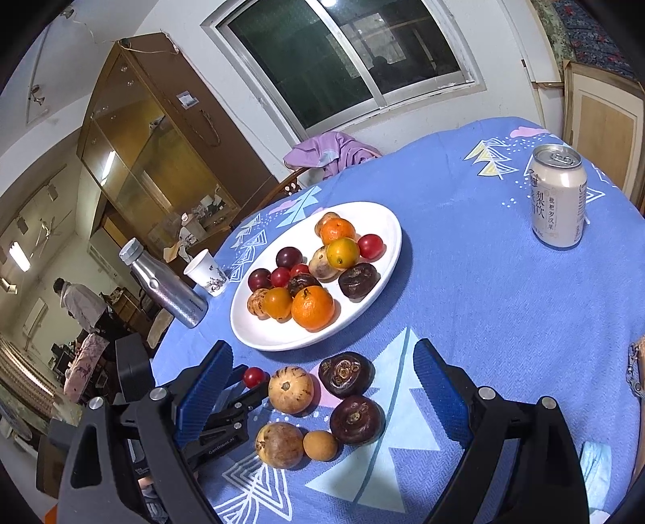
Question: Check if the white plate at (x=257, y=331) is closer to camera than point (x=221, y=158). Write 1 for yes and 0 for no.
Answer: 1

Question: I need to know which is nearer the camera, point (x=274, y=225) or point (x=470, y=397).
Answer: Point (x=470, y=397)

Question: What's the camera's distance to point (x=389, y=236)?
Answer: 290 mm

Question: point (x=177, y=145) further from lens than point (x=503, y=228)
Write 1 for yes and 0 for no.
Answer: 1

